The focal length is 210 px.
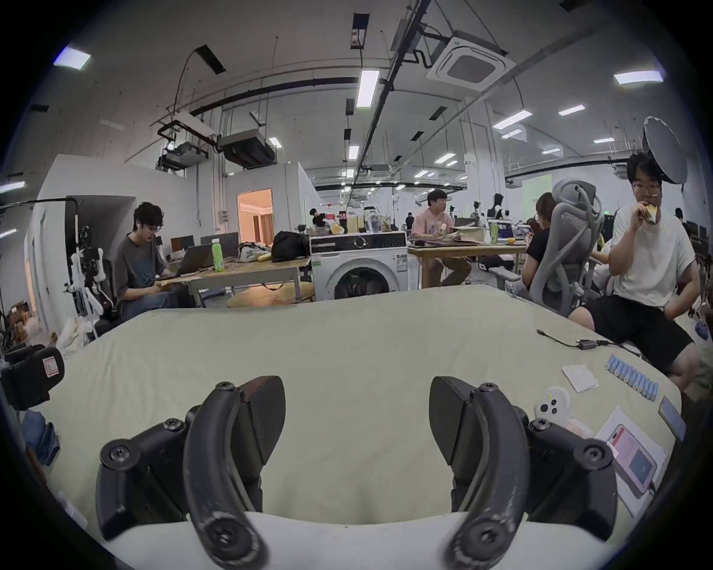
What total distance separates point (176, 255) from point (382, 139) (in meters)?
7.907

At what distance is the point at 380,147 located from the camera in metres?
7.208

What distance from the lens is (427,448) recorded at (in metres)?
0.230

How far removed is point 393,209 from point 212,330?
7.602 m

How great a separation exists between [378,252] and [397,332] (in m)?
0.720

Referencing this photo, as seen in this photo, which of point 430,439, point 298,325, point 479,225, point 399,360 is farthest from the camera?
point 479,225

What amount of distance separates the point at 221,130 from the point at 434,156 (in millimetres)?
7380

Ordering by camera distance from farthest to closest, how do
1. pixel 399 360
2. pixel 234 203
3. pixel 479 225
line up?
1. pixel 234 203
2. pixel 479 225
3. pixel 399 360

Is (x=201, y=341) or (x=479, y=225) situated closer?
(x=201, y=341)

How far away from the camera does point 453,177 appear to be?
7.119 m

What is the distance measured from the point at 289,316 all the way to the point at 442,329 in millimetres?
552

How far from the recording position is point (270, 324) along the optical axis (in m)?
0.718

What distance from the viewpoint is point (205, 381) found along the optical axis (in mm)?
377

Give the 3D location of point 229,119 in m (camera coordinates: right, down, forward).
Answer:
(-3.644, -4.772, 4.075)

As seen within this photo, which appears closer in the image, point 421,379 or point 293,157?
point 421,379

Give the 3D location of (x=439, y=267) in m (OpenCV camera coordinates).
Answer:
(0.901, -0.191, 2.185)

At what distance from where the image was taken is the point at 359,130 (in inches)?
250.56

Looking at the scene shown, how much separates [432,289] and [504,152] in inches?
325.76

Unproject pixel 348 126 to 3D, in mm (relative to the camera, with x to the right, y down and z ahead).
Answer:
(-285, -5676, 6159)

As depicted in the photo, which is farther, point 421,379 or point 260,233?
point 260,233

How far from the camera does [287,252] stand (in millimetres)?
1121

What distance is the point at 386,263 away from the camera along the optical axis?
4.135ft

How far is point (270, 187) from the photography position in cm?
537.6
